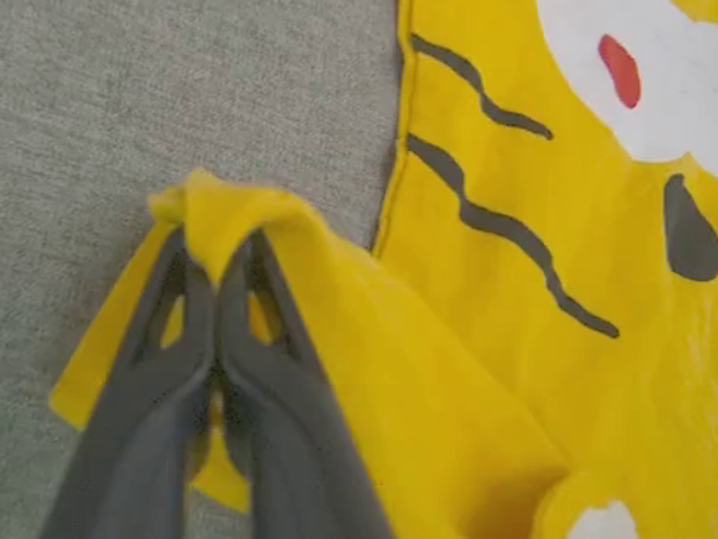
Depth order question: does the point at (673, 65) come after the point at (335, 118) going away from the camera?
yes
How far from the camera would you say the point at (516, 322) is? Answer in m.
0.198
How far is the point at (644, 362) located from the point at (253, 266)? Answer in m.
0.158
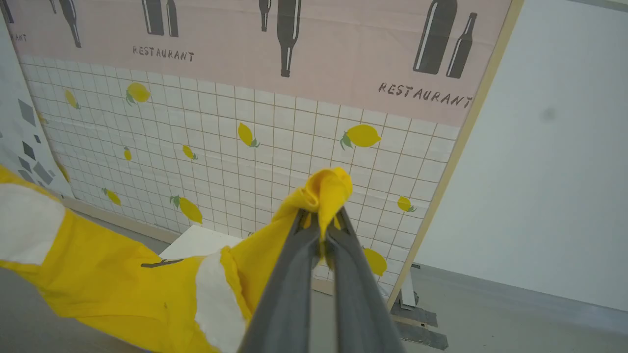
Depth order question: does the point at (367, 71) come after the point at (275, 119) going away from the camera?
no
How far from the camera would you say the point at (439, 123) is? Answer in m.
0.471
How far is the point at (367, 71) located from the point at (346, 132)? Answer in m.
0.129
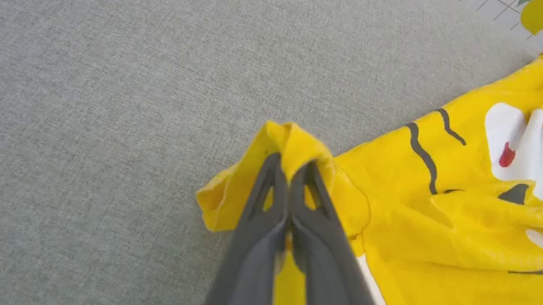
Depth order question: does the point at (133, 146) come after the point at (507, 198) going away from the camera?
no
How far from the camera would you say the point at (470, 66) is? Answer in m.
0.303
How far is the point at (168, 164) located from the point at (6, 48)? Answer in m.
0.110
